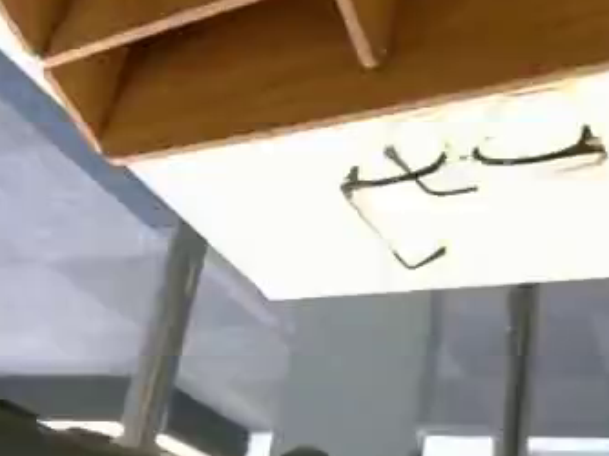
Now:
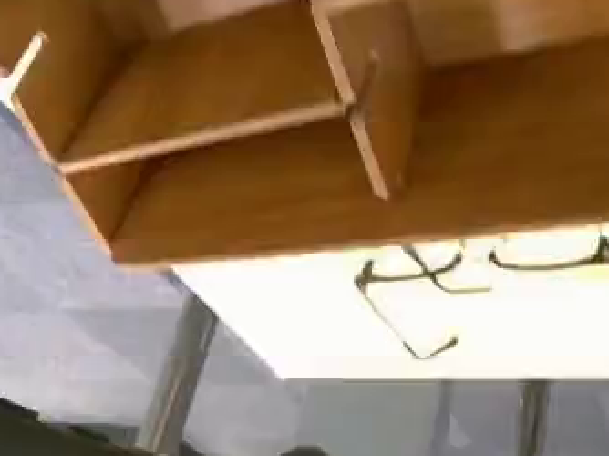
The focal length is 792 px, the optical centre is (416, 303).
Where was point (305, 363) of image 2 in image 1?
[294, 284]
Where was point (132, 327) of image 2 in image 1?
[117, 277]
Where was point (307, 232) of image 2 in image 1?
[295, 110]
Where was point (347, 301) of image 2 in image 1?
[334, 209]
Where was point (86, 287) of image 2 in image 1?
[68, 238]
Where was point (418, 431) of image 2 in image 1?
[411, 355]
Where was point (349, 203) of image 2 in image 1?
[334, 78]
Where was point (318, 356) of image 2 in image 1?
[309, 275]
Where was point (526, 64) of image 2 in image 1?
out of view
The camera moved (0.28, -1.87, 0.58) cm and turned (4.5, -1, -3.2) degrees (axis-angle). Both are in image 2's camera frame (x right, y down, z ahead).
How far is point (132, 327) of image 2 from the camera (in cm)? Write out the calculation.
Same point in image 1: (117, 277)
Lens distortion: small
Corrected for the turn = (117, 277) rotated by (-4.5, 1, 3.2) degrees = (133, 323)
Parallax in y = 323 - 327 = -4 px, too small to triangulate
Depth: about 251.3 cm
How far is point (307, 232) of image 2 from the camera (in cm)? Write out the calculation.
Same point in image 1: (295, 110)
Lens distortion: small
Corrected for the turn = (295, 110) rotated by (-4.5, 1, 3.2) degrees = (320, 169)
Parallax in y = 169 - 232 = -63 px
Pixels from centre = 169 - 303 = -134 px
Depth = (focal length * move down - pixels from centre * move ahead) / parallax = (792 * (-1.87) - (-134) * 0.58) / (-63) = (-1481.04 - (-77.72)) / (-63) = -1403.32 / (-63) = 22.3 cm
